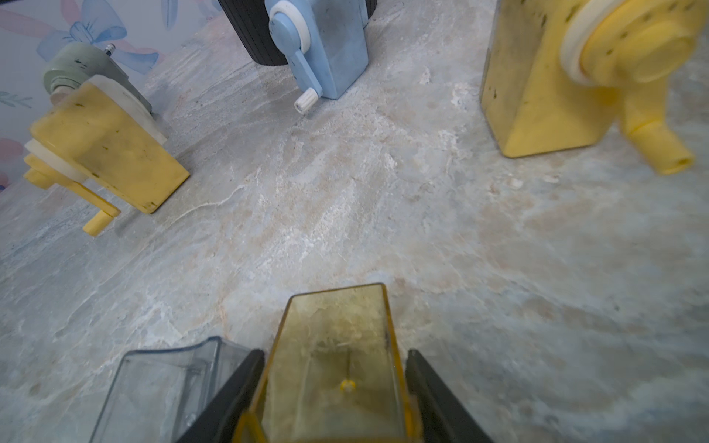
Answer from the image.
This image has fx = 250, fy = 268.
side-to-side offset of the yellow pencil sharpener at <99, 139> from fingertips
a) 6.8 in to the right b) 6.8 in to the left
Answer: b)
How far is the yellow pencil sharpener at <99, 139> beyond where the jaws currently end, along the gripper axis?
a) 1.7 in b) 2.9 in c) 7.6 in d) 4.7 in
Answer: d)
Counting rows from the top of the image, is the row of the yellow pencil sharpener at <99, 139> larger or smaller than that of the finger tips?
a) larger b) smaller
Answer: b)
